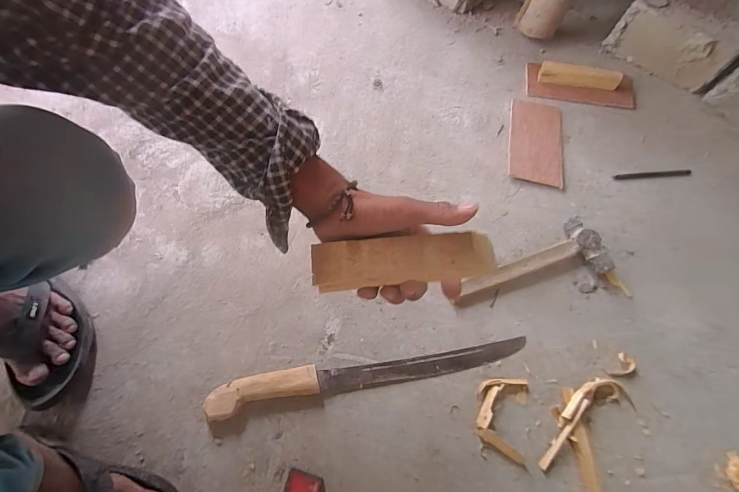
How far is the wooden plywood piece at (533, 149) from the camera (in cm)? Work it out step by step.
Opposite edges: (535, 102), (534, 183)
True size ≈ 15.4 cm
Size in pixels = √((535 - 534)² + (183 - 102)²) = 81 px
Focal length ≈ 360 px
Depth = focal length × true size / size in pixels = 360 × 15.4 / 81 = 68.4 cm
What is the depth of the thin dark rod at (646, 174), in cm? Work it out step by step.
Opposite edges: (612, 177), (691, 172)
True size ≈ 14.1 cm
Size in pixels = √((691 - 612)² + (177 - 172)²) = 79 px
Depth = focal length × true size / size in pixels = 360 × 14.1 / 79 = 64.3 cm
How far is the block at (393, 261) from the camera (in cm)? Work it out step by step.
Opposite edges: (312, 268), (494, 252)
True size ≈ 15.9 cm
Size in pixels = √((494 - 312)² + (268 - 252)²) = 183 px
Depth = focal length × true size / size in pixels = 360 × 15.9 / 183 = 31.3 cm
